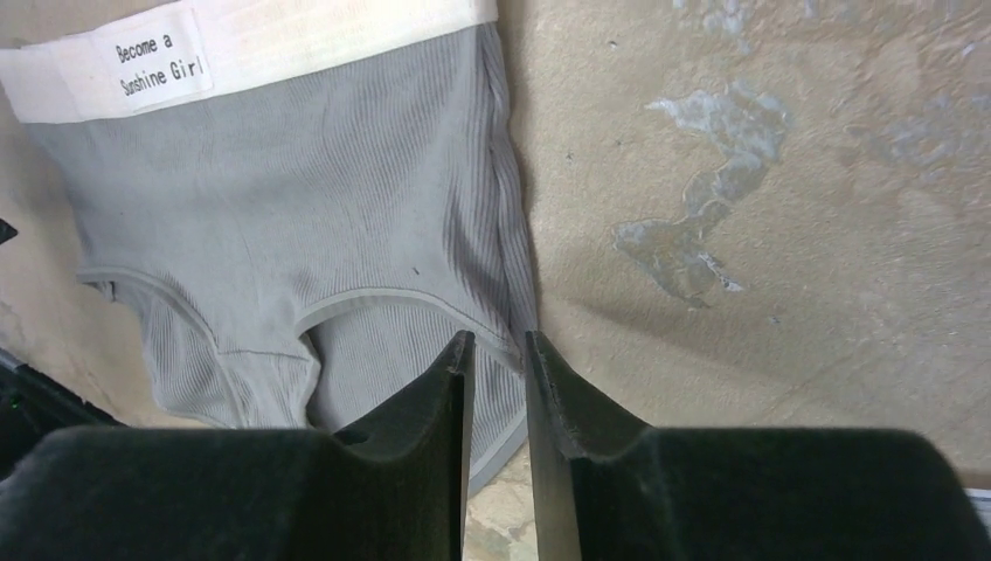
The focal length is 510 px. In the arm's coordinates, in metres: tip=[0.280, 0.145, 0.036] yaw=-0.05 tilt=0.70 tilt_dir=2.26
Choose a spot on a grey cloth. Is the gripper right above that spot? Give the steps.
Grey cloth: pixel (300, 222)
Spot straight below the gripper: (537, 308)
Error right in the image ≈ -0.108 m
Error up in the image ≈ 0.015 m
Image right, in the arm's axes = (cos(yaw), sin(yaw)) = (cos(-0.05), sin(-0.05)) = (0.999, -0.050)
Image up, in the arm's axes = (-sin(yaw), cos(yaw)) = (0.050, 0.999)
Move = error right × image right + error up × image up = -0.108 × (0.999, -0.050) + 0.015 × (0.050, 0.999) = (-0.107, 0.020) m
Goal = tip + move = (0.280, 0.145) + (-0.107, 0.020) = (0.173, 0.165) m
Length of the move = √((-0.107)² + 0.020²) = 0.109 m
Lined up (within 0.02 m)? 0.109 ≥ 0.02, so no
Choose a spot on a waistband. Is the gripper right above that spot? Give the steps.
Waistband: pixel (201, 49)
Spot straight below the gripper: (537, 308)
Error right in the image ≈ -0.144 m
Error up in the image ≈ 0.081 m
Image right, in the arm's axes = (cos(yaw), sin(yaw)) = (cos(-0.05), sin(-0.05)) = (0.999, -0.050)
Image up, in the arm's axes = (-sin(yaw), cos(yaw)) = (0.050, 0.999)
Move = error right × image right + error up × image up = -0.144 × (0.999, -0.050) + 0.081 × (0.050, 0.999) = (-0.140, 0.088) m
Goal = tip + move = (0.280, 0.145) + (-0.140, 0.088) = (0.140, 0.233) m
Length of the move = √((-0.140)² + 0.088²) = 0.165 m
Lined up (within 0.02 m)? 0.165 ≥ 0.02, so no
